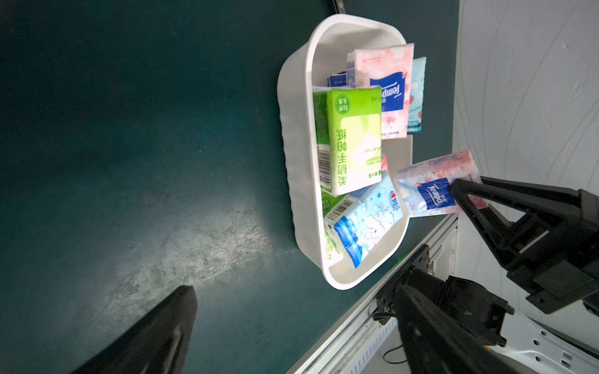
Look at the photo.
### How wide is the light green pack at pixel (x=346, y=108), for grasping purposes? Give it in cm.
5.1 centimetres

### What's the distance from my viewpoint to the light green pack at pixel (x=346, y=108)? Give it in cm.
15.1 centimetres

